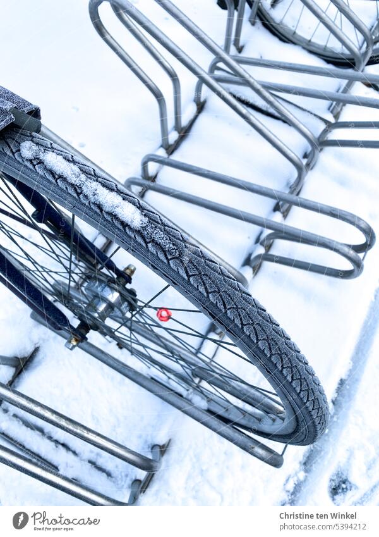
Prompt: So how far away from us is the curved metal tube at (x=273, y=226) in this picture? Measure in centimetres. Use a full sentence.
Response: From the lens, the curved metal tube at (x=273, y=226) is about 126.6 centimetres away.

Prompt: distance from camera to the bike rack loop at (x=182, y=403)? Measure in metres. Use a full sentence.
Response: The bike rack loop at (x=182, y=403) is at a depth of 1.247 metres.

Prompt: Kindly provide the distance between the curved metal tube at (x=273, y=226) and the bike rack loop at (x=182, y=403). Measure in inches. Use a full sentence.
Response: Measured in 3D, the distance from the curved metal tube at (x=273, y=226) to the bike rack loop at (x=182, y=403) is 12.6 inches.

